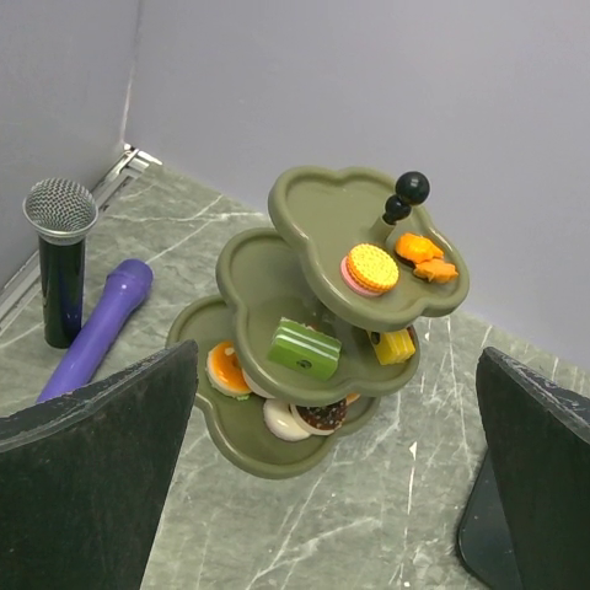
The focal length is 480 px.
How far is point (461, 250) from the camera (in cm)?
76.5
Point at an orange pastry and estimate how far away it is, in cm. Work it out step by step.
Location: (224, 369)
Edges: (215, 347), (234, 397)
Span in pixels = √((234 − 215)² + (397 − 347)²) = 53 px
Actual span ≈ 6.3 cm
Distance = focal length × actual span ÷ span in pixels = 480 × 6.3 ÷ 53 = 57.1 cm
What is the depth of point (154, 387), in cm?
11.7
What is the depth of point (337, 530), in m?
0.54
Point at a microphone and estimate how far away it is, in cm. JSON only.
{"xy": [59, 208], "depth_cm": 37.5}
